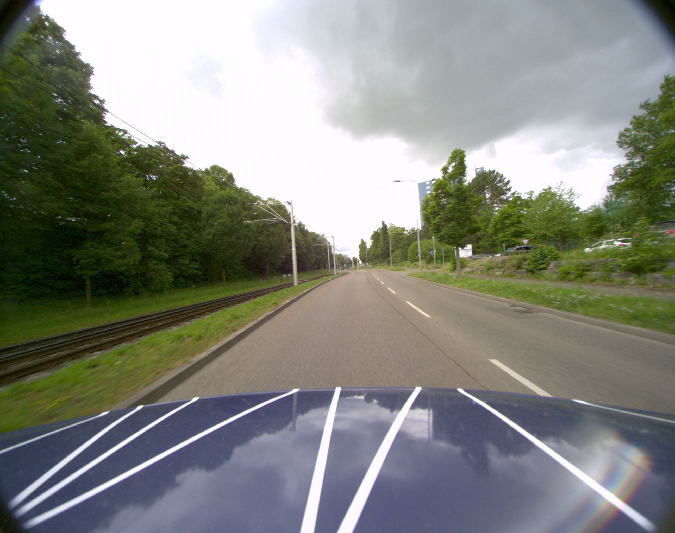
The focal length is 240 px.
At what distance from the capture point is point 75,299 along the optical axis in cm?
1462

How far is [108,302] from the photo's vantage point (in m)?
15.8

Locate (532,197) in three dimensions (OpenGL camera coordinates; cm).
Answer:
(3119, 1160, -3820)

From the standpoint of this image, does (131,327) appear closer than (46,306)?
Yes

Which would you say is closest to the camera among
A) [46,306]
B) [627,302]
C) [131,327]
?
[627,302]

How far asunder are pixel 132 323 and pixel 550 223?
164ft

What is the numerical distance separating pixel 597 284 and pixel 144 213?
28730 mm

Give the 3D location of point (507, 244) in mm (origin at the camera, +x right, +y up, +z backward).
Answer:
(28041, 4127, -39321)

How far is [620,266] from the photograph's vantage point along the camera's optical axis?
9178 millimetres

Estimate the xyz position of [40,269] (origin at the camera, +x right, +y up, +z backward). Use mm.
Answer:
(-15715, -10, -12484)

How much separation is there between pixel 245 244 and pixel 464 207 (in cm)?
1921

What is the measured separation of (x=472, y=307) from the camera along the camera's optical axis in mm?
8686

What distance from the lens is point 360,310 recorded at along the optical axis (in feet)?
29.7

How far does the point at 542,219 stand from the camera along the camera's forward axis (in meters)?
32.4

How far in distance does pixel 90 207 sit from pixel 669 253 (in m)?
26.1

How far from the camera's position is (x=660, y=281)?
8057 millimetres

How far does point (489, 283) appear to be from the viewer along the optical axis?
12.8 metres

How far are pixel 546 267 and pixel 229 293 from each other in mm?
22631

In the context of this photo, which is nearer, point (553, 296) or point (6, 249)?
point (553, 296)

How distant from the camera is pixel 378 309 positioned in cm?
898

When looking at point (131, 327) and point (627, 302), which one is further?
point (131, 327)

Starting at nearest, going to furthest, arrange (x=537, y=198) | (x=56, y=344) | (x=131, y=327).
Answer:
(x=56, y=344) → (x=131, y=327) → (x=537, y=198)

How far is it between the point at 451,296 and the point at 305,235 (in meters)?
53.6
